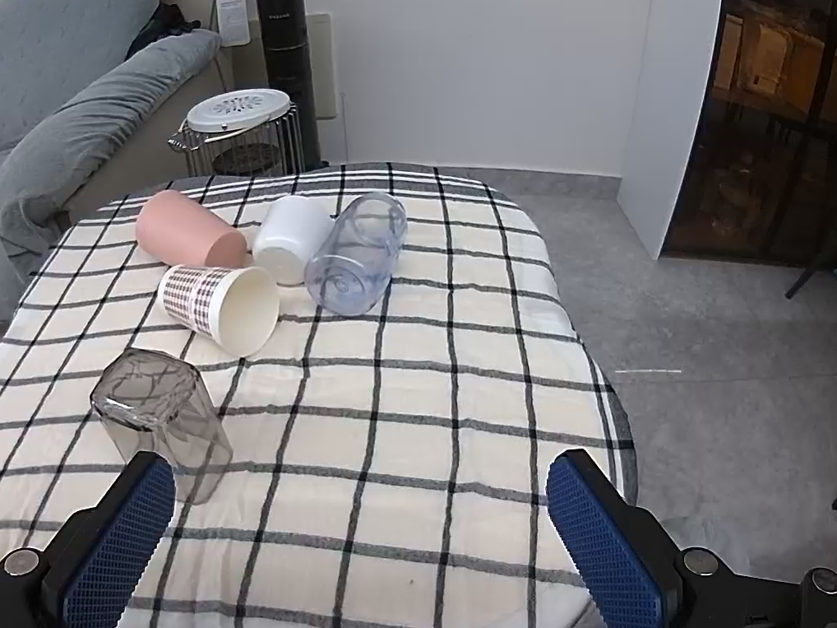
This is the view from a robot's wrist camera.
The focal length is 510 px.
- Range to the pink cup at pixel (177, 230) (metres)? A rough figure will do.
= 0.46
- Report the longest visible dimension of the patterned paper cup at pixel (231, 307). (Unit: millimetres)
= 97
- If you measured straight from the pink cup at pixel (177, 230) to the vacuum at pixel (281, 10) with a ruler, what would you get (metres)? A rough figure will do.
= 0.78
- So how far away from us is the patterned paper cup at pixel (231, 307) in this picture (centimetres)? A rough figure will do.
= 38
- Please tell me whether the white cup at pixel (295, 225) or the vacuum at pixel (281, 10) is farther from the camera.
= vacuum
